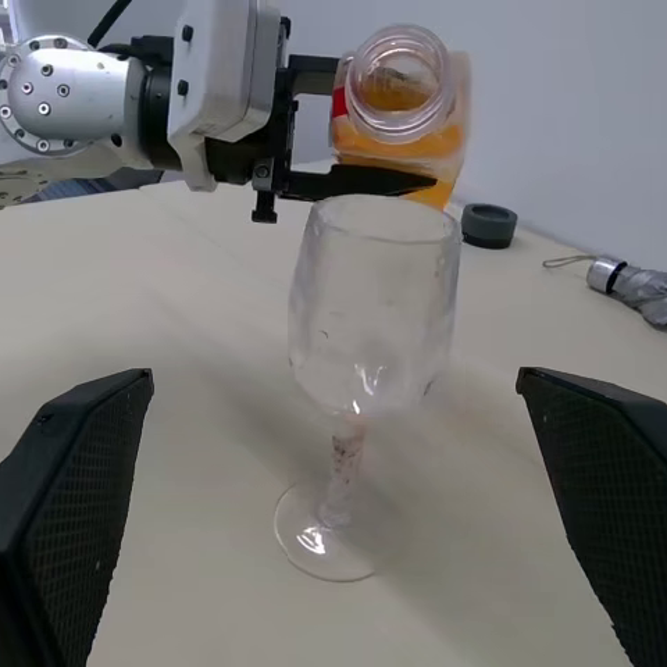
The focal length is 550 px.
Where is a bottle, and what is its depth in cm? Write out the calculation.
Position in the image: (400, 111)
Endpoints: (335, 85), (468, 131)
Span in pixels = √((468 - 335)² + (131 - 85)²) = 141 px
True span ≈ 6.4 cm
Depth = focal length · true span / span in pixels = 550 · 6.4 / 141 = 25.0 cm
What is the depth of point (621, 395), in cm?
8.0
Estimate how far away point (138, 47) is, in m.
0.268
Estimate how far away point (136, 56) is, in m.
0.267
